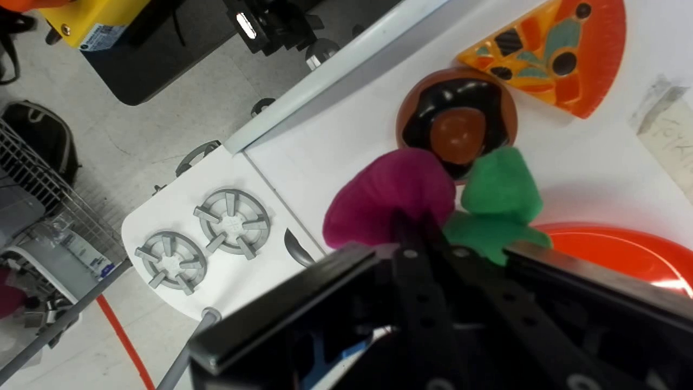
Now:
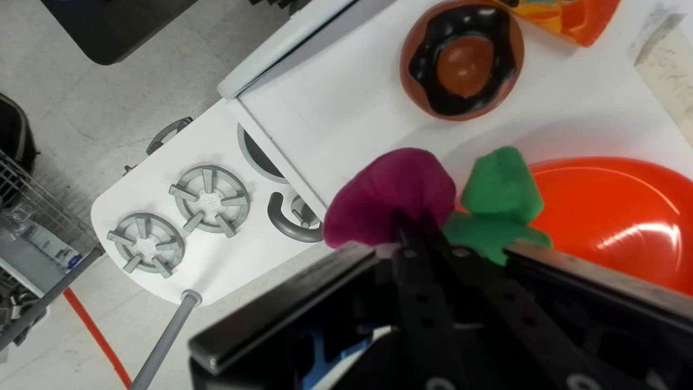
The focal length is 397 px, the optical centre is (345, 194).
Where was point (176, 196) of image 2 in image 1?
[200, 218]
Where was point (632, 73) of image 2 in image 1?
[634, 142]
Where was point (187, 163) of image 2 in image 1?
[212, 186]
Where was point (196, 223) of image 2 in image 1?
[218, 244]
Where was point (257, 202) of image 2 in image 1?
[277, 227]
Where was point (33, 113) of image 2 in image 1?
[77, 129]
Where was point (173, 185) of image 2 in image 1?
[198, 207]
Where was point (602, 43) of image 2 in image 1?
[600, 114]
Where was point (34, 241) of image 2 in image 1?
[71, 249]
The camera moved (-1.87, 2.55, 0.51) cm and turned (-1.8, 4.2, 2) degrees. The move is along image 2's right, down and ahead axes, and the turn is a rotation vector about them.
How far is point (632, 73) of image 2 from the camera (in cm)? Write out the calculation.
Match in image 1: (634, 142)
Lens distortion: small
With the camera's turn undone = (634, 142) rotated by (1.8, -4.2, -2) degrees = (591, 123)
Disparity in y = 123 - 73 = 50 px
Pixels from centre = 123 - 194 = -71 px
Depth = (focal length * move down - pixels from centre * move ahead) / disparity = (397 * 2.55 - (-71) * 0.51) / 50 = (1012.35 - (-36.21)) / 50 = 1048.56 / 50 = 21.0 cm
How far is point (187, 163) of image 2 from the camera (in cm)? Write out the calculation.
Match in image 1: (212, 186)
Lens distortion: small
With the camera's turn undone = (212, 186) rotated by (1.8, -4.2, -2) degrees = (178, 178)
Disparity in y = 178 - 163 = 15 px
Pixels from centre = 178 - 194 = -16 px
Depth = (focal length * move down - pixels from centre * move ahead) / disparity = (397 * 2.55 - (-16) * 0.51) / 15 = (1012.35 - (-8.16)) / 15 = 1020.51 / 15 = 68.0 cm
